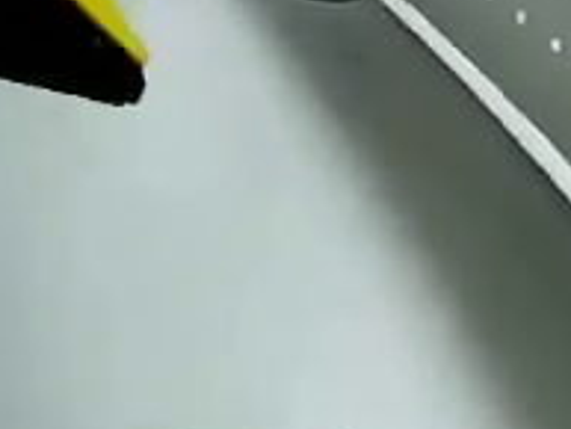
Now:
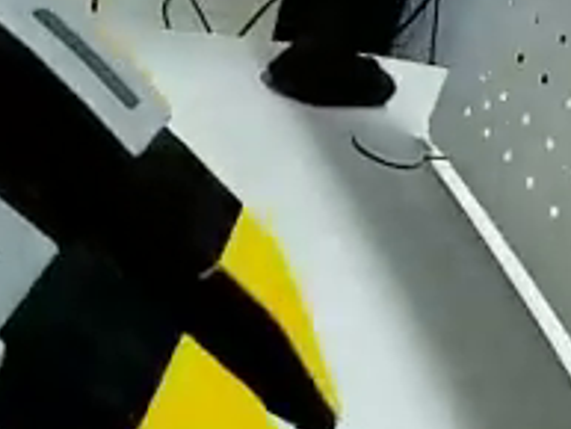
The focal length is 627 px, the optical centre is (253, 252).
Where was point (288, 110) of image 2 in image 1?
out of view
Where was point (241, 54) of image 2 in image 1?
out of view
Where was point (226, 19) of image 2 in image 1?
out of view
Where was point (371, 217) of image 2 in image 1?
[305, 51]
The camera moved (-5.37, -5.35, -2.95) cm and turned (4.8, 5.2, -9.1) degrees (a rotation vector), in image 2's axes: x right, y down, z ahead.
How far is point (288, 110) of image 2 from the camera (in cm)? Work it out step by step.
Match in image 1: out of view, so can't triangulate
Depth ≈ 42.6 cm
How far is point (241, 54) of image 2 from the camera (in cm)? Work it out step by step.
Match in image 1: out of view, so can't triangulate
Depth ≈ 48.4 cm
